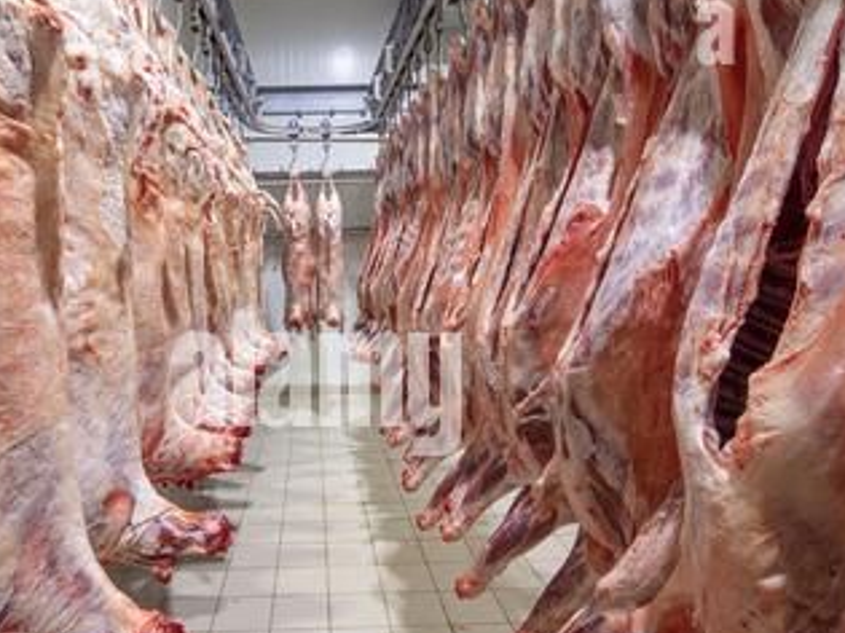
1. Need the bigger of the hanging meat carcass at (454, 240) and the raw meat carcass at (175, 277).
Measured along its longest side, the larger of the hanging meat carcass at (454, 240) and the raw meat carcass at (175, 277) is the hanging meat carcass.
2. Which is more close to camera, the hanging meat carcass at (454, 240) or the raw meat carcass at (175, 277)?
Between the hanging meat carcass at (454, 240) and the raw meat carcass at (175, 277), the lens is nearest to the raw meat carcass.
